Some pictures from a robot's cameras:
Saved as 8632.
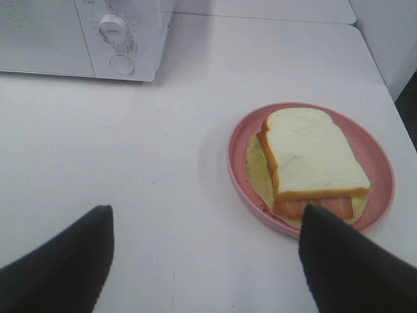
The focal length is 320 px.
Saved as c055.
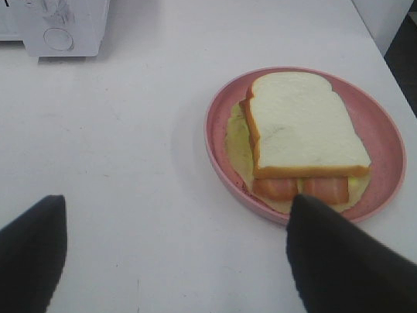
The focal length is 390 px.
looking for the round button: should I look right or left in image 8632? left
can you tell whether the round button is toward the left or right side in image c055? left
